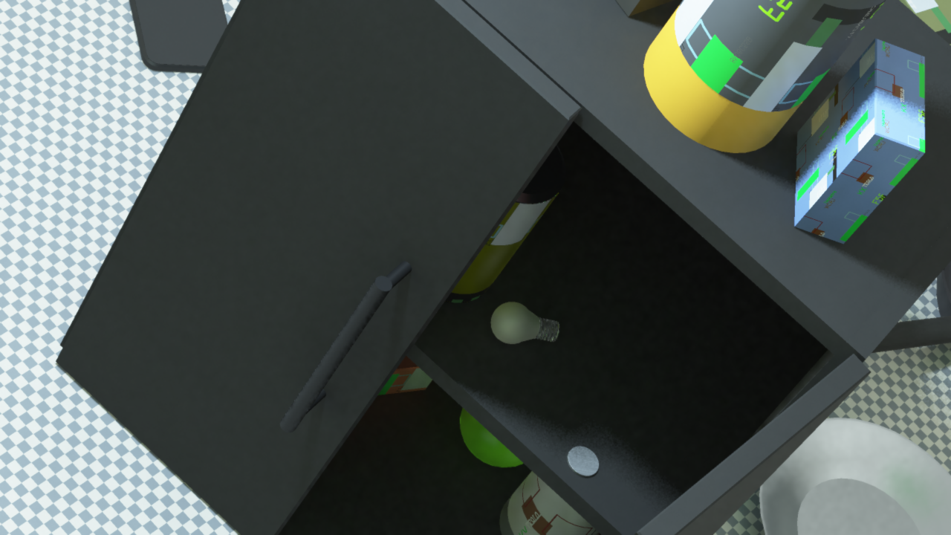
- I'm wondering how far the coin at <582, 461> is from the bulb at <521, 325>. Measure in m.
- approx. 0.09 m
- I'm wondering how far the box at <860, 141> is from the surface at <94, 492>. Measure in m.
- approx. 0.65 m
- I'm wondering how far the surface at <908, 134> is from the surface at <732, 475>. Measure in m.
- approx. 0.21 m
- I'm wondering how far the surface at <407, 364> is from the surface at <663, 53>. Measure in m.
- approx. 0.51 m
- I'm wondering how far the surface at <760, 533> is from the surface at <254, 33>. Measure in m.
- approx. 0.68 m
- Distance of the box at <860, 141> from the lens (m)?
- approx. 1.46 m
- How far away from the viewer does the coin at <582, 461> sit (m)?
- approx. 1.69 m
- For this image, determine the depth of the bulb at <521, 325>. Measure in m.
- approx. 1.70 m
